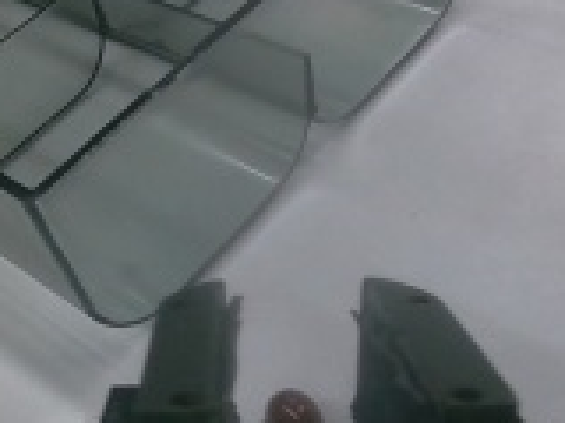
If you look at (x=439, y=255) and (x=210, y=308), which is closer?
(x=210, y=308)

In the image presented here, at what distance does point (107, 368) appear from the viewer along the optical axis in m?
0.135

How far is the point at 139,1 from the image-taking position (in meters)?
0.168

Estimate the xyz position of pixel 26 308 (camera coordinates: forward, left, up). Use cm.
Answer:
(14.7, 5.0, -1.9)

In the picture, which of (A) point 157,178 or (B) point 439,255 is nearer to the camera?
(A) point 157,178

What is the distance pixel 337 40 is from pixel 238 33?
1.28 inches

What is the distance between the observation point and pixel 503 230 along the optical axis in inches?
5.73

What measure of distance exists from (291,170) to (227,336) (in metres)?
0.079

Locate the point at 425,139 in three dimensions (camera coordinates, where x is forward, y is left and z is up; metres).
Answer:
(0.164, -0.029, 0.015)

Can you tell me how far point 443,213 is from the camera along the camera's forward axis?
0.150m

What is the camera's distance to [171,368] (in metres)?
0.074

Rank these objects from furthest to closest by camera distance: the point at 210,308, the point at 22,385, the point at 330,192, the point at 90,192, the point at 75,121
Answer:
the point at 75,121
the point at 330,192
the point at 22,385
the point at 90,192
the point at 210,308

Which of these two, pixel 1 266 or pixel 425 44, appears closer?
pixel 1 266

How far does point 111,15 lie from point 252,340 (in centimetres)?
8.7

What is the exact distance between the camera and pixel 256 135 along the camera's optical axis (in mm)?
142

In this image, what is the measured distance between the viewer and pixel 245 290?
0.143 meters

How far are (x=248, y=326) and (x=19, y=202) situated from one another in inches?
2.01

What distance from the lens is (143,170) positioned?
0.119 metres

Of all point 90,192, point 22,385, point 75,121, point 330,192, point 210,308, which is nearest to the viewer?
point 210,308

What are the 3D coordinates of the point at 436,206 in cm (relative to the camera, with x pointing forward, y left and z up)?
(15.2, -2.9, 0.1)

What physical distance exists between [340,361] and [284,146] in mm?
45

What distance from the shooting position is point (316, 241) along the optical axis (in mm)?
149

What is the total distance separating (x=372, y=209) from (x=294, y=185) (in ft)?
0.057
